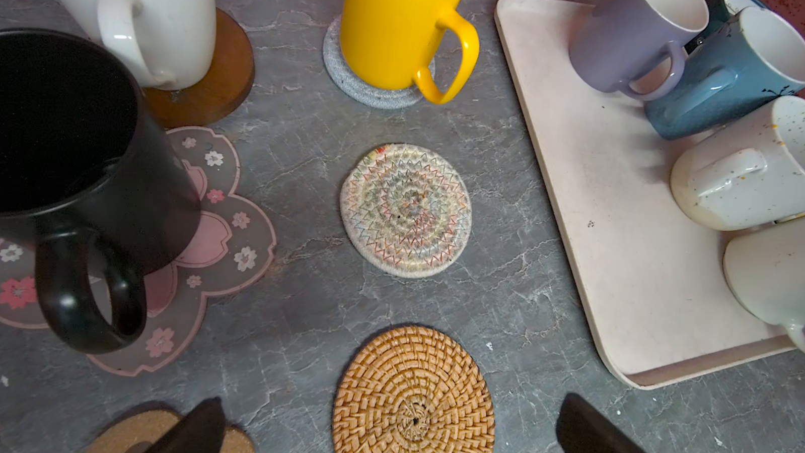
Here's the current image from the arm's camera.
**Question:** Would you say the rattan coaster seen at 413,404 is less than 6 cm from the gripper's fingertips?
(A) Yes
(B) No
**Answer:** B

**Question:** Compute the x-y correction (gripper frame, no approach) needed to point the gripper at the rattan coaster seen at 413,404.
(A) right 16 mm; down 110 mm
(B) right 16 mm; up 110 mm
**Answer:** A

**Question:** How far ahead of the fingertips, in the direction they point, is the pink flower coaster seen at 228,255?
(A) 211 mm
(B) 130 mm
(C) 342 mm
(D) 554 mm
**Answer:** B

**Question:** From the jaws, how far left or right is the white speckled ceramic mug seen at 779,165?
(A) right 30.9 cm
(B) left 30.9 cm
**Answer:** A

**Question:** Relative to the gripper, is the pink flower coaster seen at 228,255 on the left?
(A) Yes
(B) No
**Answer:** A

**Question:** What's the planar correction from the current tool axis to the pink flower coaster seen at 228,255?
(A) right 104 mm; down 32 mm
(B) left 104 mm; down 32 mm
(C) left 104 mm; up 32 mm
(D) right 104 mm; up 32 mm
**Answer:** B

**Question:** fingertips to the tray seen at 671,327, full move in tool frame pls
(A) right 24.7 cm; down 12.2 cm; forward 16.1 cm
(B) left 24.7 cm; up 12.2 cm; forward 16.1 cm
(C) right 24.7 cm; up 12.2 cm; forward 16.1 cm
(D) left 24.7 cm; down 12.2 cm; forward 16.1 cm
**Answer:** A

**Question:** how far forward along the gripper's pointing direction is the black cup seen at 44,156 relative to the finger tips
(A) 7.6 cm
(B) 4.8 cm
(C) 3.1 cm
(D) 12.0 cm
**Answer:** D

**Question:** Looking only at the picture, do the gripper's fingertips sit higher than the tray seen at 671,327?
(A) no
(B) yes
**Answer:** A

